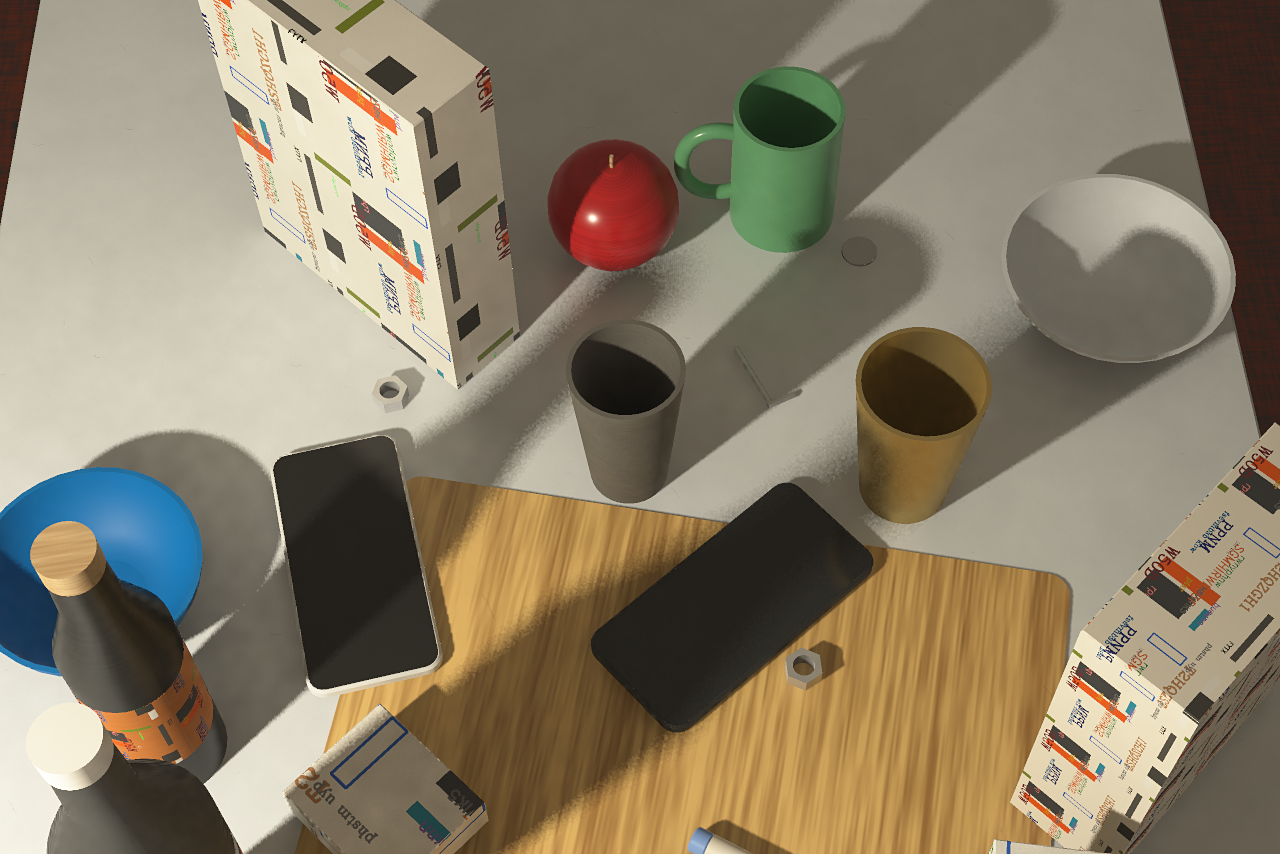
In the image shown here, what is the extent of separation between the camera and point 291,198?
119.3 cm

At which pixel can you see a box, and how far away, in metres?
[1165,669], 0.865 metres

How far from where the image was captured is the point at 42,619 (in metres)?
1.120

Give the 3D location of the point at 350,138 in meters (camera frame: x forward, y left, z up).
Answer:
(1.063, 0.158, 0.157)

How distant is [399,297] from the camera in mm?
1171

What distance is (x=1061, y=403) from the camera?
3.918ft

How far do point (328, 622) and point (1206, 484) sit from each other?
1.717 feet

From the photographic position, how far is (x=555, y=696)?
109.5cm

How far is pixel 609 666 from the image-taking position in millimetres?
1096

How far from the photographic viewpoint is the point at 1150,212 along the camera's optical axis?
1244 mm

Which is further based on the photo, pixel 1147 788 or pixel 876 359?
pixel 876 359

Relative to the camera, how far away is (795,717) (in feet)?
3.565

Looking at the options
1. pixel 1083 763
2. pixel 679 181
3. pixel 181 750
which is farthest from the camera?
pixel 679 181

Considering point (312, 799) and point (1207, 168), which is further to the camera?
point (1207, 168)

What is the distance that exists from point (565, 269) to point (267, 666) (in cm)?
32.2

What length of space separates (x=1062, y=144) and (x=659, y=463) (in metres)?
0.383

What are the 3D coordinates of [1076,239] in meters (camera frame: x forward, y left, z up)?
(1.250, -0.280, 0.120)

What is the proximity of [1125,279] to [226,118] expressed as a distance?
60.5 cm
